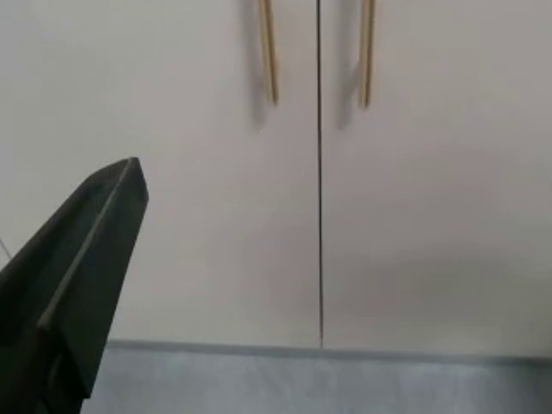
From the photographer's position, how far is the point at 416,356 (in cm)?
87.4

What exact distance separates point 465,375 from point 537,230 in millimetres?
360

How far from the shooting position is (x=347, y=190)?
567mm

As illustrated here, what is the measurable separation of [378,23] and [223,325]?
0.48 metres

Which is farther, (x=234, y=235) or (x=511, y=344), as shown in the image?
(x=511, y=344)

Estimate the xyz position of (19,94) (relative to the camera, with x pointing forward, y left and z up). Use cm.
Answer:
(52.5, 23.6, 10.3)

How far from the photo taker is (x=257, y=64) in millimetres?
473

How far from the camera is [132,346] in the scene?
0.92m

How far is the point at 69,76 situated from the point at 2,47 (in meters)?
0.06

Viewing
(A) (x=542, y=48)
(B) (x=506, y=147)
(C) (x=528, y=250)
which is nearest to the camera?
(A) (x=542, y=48)

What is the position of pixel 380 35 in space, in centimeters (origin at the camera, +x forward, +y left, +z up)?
(44.0, -8.3, 13.8)

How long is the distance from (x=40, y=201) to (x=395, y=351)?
1.630 feet

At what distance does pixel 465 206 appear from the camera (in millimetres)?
564

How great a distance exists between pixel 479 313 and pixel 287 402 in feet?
1.06

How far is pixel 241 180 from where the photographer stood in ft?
1.87

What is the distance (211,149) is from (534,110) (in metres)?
0.30

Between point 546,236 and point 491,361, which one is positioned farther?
point 491,361

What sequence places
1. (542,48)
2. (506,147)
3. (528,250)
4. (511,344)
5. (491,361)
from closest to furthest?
1. (542,48)
2. (506,147)
3. (528,250)
4. (511,344)
5. (491,361)

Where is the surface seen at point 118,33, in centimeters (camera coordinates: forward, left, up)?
(46.7, 13.0, 14.4)

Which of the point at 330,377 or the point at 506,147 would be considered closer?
the point at 506,147

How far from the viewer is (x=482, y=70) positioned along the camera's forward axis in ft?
1.48

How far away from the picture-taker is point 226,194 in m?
0.59

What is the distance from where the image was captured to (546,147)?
1.648 feet
